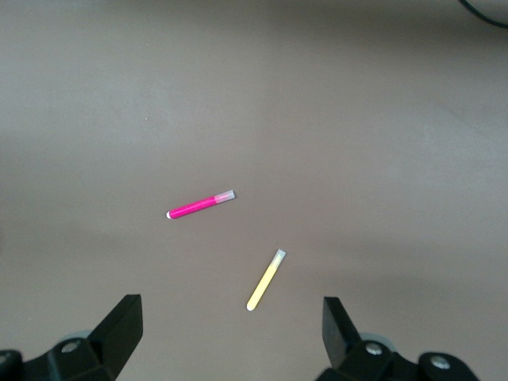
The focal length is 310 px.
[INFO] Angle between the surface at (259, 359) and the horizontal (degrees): 0 deg
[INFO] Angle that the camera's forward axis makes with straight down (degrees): 6 deg
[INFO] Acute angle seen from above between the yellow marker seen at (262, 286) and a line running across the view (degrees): 61 deg
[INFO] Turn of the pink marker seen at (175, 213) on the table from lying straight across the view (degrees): 19 deg
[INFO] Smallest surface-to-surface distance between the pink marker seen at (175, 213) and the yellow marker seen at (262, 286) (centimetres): 12.9cm
